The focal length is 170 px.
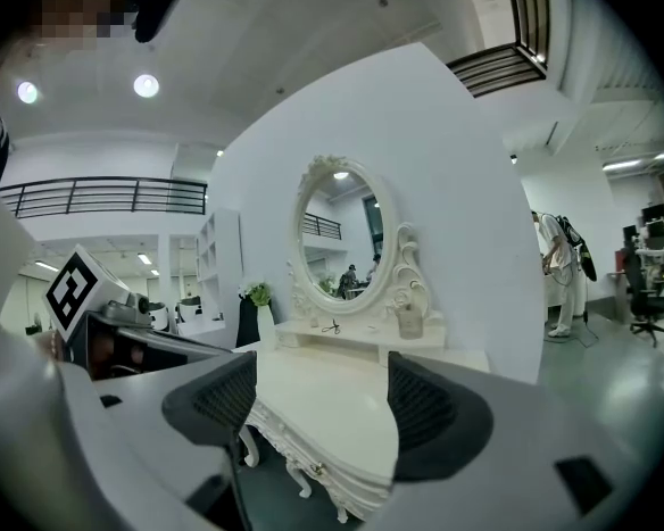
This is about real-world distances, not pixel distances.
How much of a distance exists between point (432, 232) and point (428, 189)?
126 millimetres

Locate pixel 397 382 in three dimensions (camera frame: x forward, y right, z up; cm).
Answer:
(7.2, 3.3, -5.7)

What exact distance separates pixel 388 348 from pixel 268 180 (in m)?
1.10

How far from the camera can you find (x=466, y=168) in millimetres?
360

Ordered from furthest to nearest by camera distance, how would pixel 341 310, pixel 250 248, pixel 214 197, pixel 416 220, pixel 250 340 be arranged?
pixel 214 197 > pixel 250 248 > pixel 250 340 > pixel 341 310 > pixel 416 220

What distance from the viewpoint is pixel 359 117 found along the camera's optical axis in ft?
1.83

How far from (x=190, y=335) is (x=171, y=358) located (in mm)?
1171

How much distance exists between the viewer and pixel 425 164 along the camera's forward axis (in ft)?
1.42

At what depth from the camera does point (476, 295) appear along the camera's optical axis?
359 millimetres

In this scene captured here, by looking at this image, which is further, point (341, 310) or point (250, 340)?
point (250, 340)

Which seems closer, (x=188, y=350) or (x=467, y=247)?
(x=188, y=350)

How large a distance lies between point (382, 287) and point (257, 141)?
1.44m

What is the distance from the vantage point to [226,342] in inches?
39.93

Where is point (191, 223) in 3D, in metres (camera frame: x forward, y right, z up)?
(2.245, -2.257, 0.696)

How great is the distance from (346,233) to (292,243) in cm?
24.3

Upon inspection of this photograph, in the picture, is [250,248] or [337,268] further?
[250,248]

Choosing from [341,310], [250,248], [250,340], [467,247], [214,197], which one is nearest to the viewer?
[467,247]

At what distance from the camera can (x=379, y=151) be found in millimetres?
524

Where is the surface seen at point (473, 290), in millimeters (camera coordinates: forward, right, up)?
(365, 357, -61)

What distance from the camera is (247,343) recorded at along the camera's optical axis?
3.045 feet

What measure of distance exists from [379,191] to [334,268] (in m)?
0.33

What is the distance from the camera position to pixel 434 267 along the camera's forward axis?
0.44 meters

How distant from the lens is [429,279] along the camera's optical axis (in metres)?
0.45
